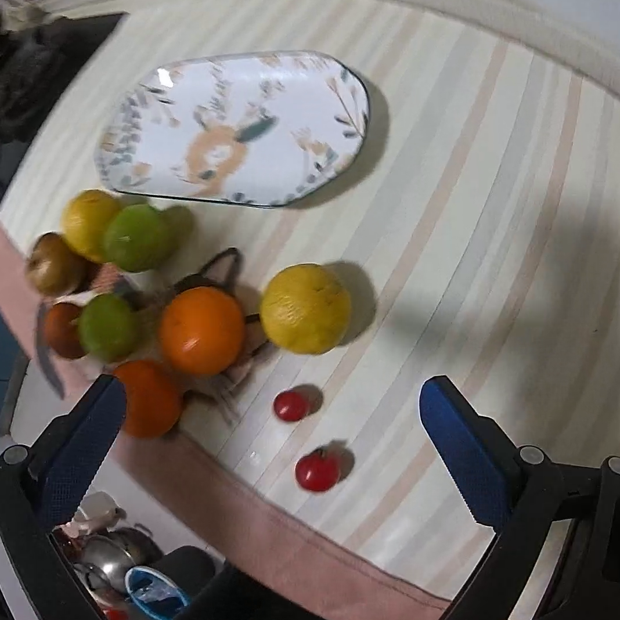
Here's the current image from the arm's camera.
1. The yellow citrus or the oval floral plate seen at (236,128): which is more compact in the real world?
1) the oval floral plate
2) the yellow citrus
2
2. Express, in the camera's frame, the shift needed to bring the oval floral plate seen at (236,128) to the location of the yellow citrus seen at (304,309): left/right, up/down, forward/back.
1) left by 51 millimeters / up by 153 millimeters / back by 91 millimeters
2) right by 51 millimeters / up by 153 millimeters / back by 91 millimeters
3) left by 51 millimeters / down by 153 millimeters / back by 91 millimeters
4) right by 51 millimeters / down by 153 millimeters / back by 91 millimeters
4
